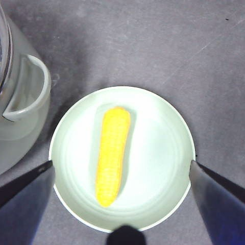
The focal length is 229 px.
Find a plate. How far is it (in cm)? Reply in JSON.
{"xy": [159, 153], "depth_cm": 33.7}
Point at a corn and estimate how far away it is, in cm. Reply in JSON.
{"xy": [112, 153], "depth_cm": 30.4}
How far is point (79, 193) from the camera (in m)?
0.32
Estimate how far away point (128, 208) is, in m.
0.32
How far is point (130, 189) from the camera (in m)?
0.33
